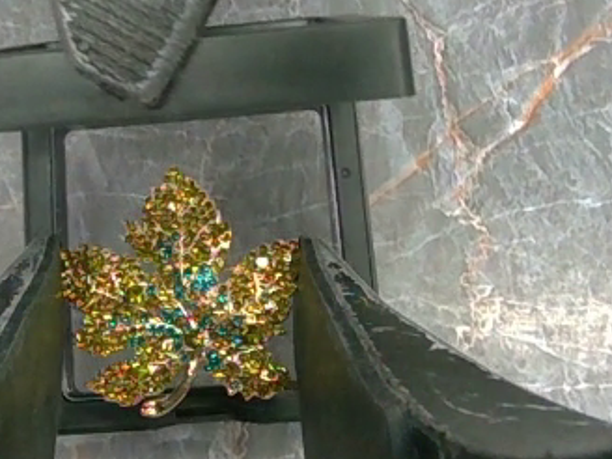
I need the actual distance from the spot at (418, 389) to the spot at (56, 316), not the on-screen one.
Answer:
52 mm.
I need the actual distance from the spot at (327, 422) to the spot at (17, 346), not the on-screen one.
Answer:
41 mm.
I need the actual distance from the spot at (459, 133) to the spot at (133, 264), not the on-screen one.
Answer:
90 mm.
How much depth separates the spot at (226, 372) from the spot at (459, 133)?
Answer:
55 mm.
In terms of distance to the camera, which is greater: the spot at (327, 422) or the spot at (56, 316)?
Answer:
The spot at (56, 316).
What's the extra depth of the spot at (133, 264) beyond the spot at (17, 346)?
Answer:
45 mm.
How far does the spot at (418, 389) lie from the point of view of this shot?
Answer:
86 mm.
